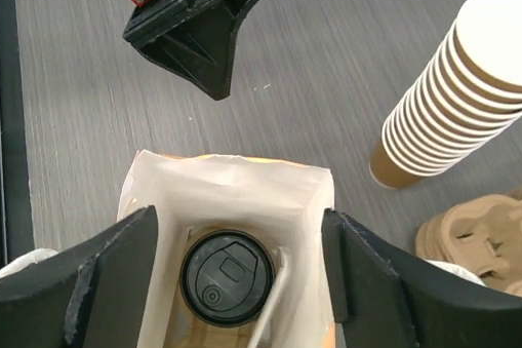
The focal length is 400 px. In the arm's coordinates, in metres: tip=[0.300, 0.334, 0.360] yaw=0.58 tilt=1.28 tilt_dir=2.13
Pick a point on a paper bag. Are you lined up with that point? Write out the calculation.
Paper bag: pixel (275, 199)
Going straight down, the gripper lands at: (226, 291)
Error right in the image ≈ 0.031 m
Error up in the image ≈ 0.055 m
Image right, in the arm's axes = (cos(yaw), sin(yaw)) = (cos(0.58), sin(0.58)) = (0.836, 0.548)
Image up, in the arm's axes = (-sin(yaw), cos(yaw)) = (-0.548, 0.836)
Move = error right · image right + error up · image up = 0.031 · (0.836, 0.548) + 0.055 · (-0.548, 0.836) = (-0.004, 0.063) m
New position = tip + move = (0.300, 0.334) + (-0.004, 0.063) = (0.296, 0.397) m
Distance to move = √((-0.004)² + 0.063²) = 0.063 m
Lined up (within 0.02 m)? 0.063 ≥ 0.02, so no
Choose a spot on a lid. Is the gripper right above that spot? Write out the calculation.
Lid: pixel (228, 270)
Going straight down, the gripper lands at: (226, 291)
Error right in the image ≈ 0.001 m
Error up in the image ≈ 0.017 m
Image right, in the arm's axes = (cos(yaw), sin(yaw)) = (cos(0.58), sin(0.58)) = (0.836, 0.548)
Image up, in the arm's axes = (-sin(yaw), cos(yaw)) = (-0.548, 0.836)
Move = error right · image right + error up · image up = 0.001 · (0.836, 0.548) + 0.017 · (-0.548, 0.836) = (-0.008, 0.015) m
New position = tip + move = (0.300, 0.334) + (-0.008, 0.015) = (0.292, 0.349) m
Distance to move = √((-0.008)² + 0.015²) = 0.017 m
Lined up (within 0.02 m)? 0.017 < 0.02, so yes
